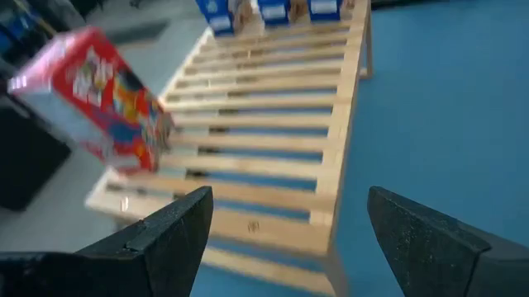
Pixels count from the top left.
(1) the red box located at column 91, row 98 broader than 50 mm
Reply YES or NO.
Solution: YES.
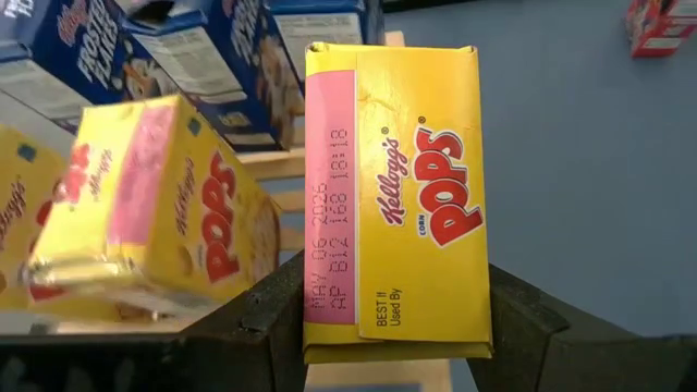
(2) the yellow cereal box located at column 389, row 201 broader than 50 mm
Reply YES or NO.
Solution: NO.
